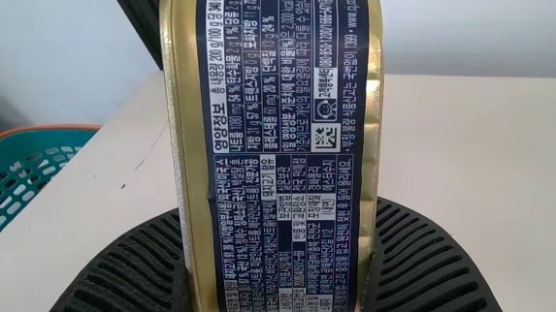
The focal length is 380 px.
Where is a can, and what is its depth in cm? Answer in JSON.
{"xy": [275, 74], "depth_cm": 7.9}
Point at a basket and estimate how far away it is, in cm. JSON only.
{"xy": [33, 151], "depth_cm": 79.8}
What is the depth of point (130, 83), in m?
0.688
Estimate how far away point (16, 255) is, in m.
0.425
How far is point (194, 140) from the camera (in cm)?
8.2
